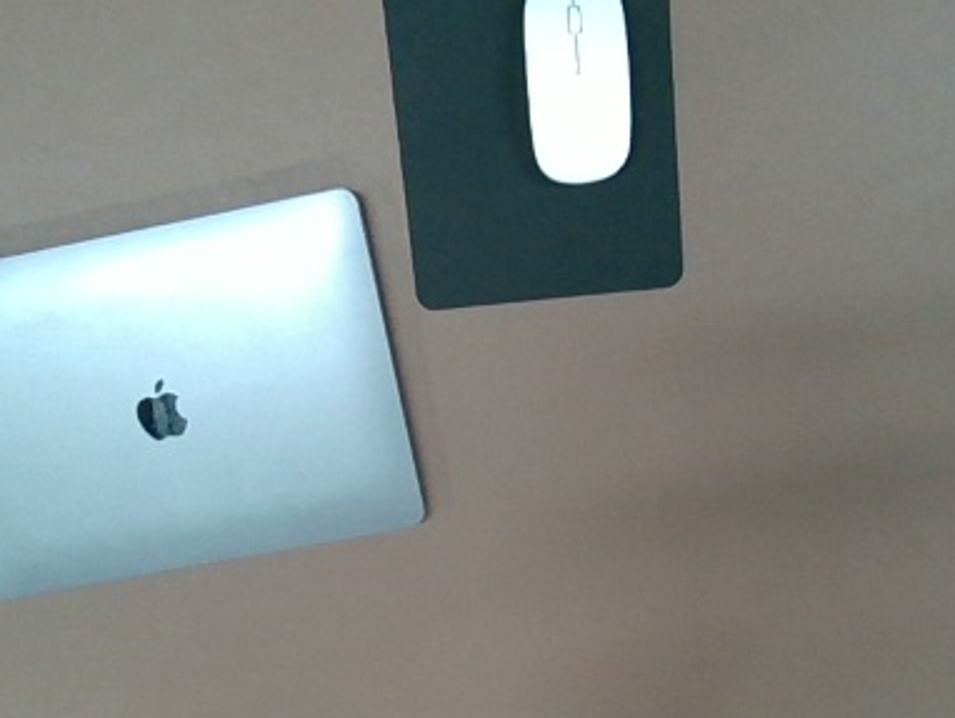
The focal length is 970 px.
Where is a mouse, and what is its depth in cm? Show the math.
Pixel: (578, 78)
Opposite edges: (525, 82), (630, 74)
Apparent size = sqrt((630 - 525)^2 + (82 - 74)^2) = 105 px
True size: about 6.0 cm
Depth = focal length * true size / apparent size = 970 * 6.0 / 105 = 55.4 cm
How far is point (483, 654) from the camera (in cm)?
65.8
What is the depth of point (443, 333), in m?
0.604
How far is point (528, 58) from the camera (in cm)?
54.2
